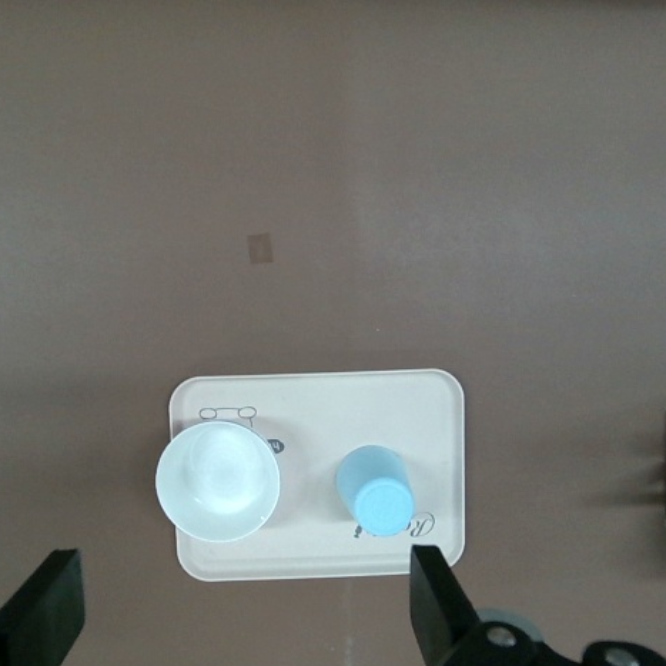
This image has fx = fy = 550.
Reading the camera's view from left to right, is the gripper reached after the pale whitish cup at (217, 474)?
A) no
B) yes
B

In a copy of this image mirrored left-to-right, is the pale whitish cup at (217, 474) to the left or right of the light blue cup at (372, 484)?
A) right
B) left
A

